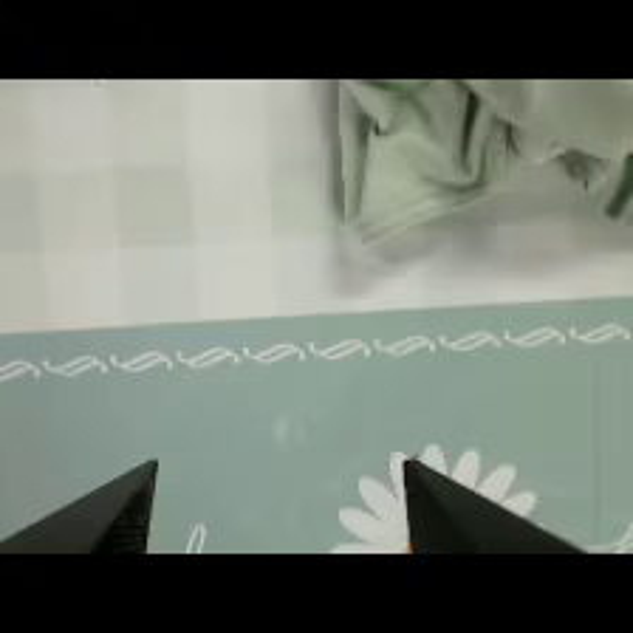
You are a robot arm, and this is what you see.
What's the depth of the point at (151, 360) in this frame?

0.347 m

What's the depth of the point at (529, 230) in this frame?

0.345 m

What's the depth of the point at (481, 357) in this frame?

0.353 m

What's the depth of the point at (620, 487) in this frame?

0.363 m

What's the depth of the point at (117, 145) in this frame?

0.332 m

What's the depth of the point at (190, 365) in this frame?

0.348 m

